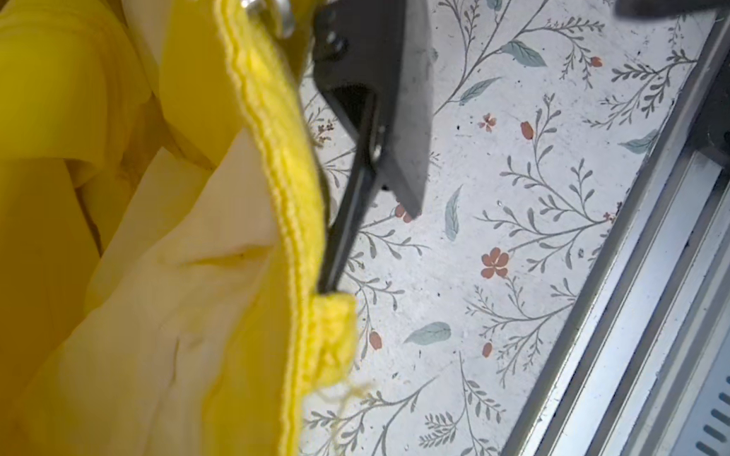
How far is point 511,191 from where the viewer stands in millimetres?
322

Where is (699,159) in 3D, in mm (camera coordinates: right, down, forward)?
(207, -40, 363)

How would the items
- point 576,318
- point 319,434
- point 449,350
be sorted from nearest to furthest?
point 319,434, point 449,350, point 576,318

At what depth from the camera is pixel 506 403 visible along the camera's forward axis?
31.5 centimetres

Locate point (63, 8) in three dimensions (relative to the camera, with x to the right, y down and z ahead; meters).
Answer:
(-0.122, -0.084, 0.174)

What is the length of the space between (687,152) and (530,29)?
128mm

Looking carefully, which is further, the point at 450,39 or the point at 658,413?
the point at 658,413

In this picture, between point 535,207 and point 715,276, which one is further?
point 715,276

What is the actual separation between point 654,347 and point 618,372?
1.13 inches

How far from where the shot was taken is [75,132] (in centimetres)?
18.7

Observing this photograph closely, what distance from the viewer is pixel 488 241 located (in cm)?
31.6

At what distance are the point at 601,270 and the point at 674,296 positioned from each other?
5.3 centimetres

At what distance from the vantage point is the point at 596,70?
1.124 feet

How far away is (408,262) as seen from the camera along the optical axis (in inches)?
11.79

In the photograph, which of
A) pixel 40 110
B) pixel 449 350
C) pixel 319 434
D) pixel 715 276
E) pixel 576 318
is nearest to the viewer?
pixel 40 110

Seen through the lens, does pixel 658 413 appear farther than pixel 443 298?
Yes

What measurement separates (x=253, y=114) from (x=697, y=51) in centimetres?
37.8

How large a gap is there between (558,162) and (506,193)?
40 millimetres

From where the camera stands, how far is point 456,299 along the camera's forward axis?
30.8 cm

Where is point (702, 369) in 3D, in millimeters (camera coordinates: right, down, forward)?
(208, 87, 355)

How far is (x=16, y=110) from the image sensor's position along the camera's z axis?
0.166 meters

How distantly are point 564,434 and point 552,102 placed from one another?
0.640 ft

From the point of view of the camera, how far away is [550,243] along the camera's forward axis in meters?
0.329
